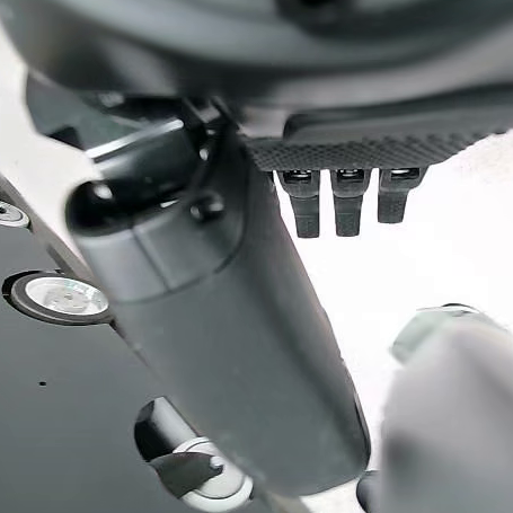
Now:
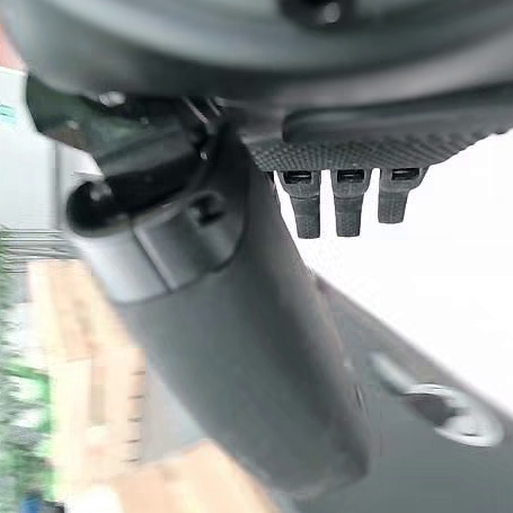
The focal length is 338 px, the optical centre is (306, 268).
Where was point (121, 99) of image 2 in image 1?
on the gripper
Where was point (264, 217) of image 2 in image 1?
on the gripper
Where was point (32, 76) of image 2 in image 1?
on the gripper
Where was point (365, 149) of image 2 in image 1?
on the gripper
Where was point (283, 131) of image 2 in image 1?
on the gripper
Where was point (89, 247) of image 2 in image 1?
on the gripper
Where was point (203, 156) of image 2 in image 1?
on the gripper
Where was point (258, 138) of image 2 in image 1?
on the gripper
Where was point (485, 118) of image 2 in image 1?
on the gripper
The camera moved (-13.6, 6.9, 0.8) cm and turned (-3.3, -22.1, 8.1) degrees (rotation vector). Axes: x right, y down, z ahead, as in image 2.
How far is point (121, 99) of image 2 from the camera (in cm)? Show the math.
Match in image 1: it moves with the camera, so can't triangulate
Depth by eye ≈ 4.9 cm
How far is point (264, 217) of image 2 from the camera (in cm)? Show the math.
Match in image 1: it moves with the camera, so can't triangulate
Depth by eye ≈ 6.0 cm
